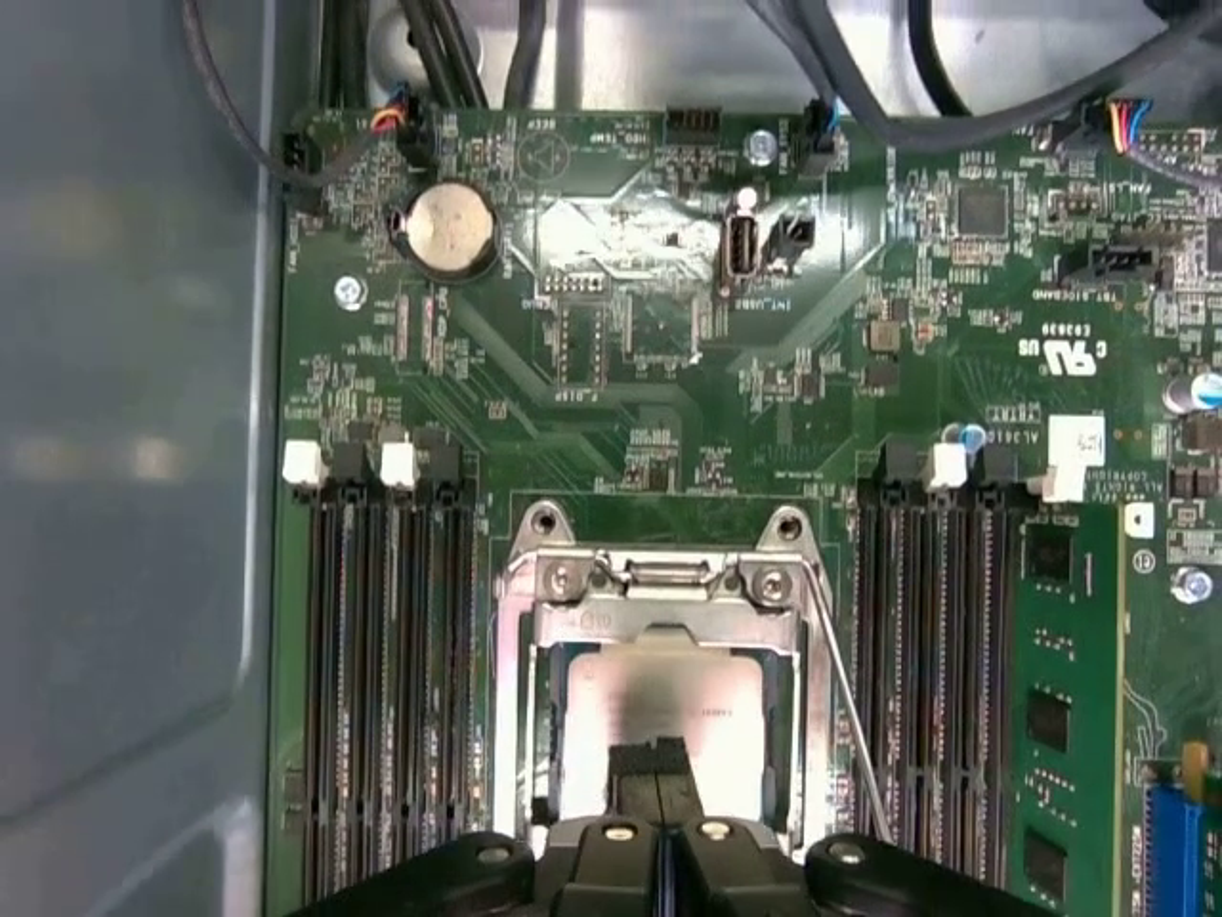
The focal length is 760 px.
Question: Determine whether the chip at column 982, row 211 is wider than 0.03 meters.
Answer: No

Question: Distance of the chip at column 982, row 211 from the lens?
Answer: Roughly 17.4 centimeters

